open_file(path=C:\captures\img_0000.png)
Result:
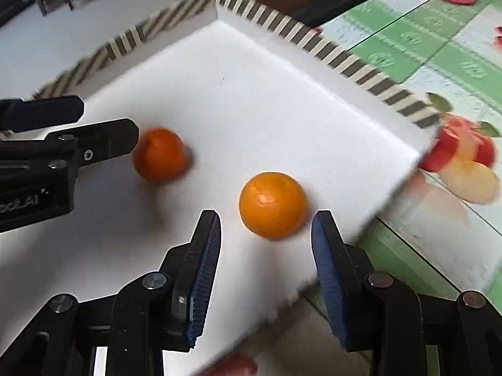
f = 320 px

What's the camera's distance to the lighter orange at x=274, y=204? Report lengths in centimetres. 14.6
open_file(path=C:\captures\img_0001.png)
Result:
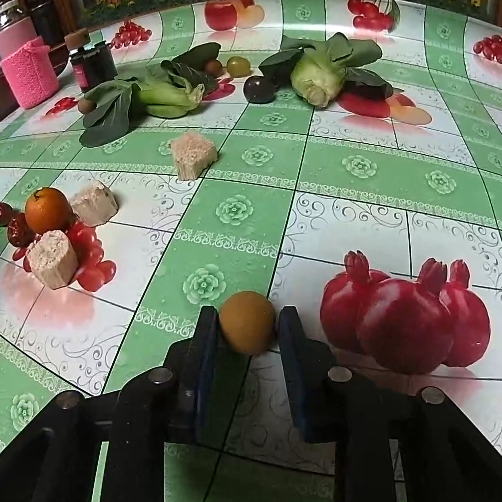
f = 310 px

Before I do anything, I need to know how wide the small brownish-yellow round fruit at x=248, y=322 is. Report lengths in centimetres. 2.1
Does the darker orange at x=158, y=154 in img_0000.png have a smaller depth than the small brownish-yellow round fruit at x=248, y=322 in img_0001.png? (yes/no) no
